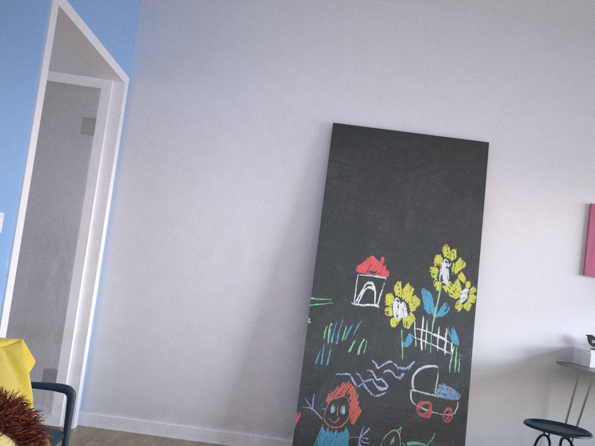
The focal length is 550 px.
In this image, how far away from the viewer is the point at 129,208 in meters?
3.38

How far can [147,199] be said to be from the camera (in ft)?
11.1

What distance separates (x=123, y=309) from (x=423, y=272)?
1.81 metres

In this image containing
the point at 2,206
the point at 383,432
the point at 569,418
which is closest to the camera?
the point at 2,206

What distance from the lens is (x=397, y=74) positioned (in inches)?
137

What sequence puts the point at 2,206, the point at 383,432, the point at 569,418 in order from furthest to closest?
the point at 569,418 > the point at 383,432 > the point at 2,206

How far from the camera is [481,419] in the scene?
3.22 m

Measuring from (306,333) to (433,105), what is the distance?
1.60 metres

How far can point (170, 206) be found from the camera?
11.1 feet

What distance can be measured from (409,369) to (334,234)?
35.0 inches

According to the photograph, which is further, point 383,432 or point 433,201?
point 433,201

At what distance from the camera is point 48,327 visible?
3174 millimetres

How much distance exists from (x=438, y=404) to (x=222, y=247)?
156 centimetres

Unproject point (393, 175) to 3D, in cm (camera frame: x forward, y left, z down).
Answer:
(333, -58, -29)

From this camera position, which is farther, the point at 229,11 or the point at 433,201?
the point at 229,11

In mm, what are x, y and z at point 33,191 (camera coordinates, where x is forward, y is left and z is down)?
(3255, 1558, -182)

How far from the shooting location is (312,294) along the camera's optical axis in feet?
10.4

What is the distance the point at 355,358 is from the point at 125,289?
56.8 inches

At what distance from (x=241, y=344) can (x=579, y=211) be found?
221cm

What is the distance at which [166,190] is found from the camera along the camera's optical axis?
11.1 feet

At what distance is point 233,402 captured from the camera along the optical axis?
3.24 metres

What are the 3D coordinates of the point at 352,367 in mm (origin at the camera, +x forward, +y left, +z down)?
(3090, -311, 824)

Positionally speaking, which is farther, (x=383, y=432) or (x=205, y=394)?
(x=205, y=394)
